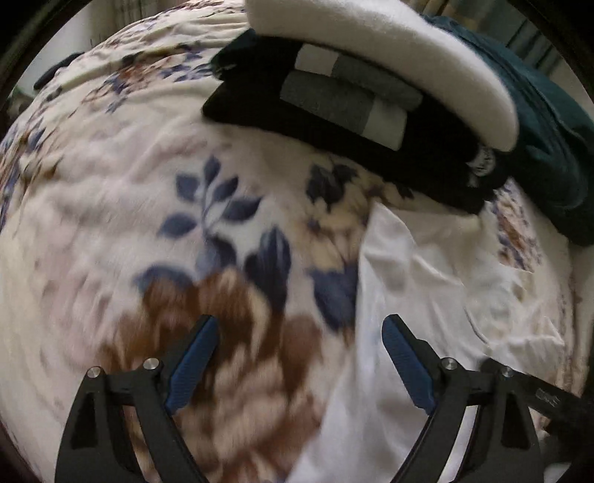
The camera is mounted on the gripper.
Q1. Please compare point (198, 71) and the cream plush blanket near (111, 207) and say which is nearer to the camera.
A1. The cream plush blanket near (111, 207).

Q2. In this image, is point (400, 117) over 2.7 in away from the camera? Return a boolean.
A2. True

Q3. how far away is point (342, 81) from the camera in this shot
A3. 0.140 m.

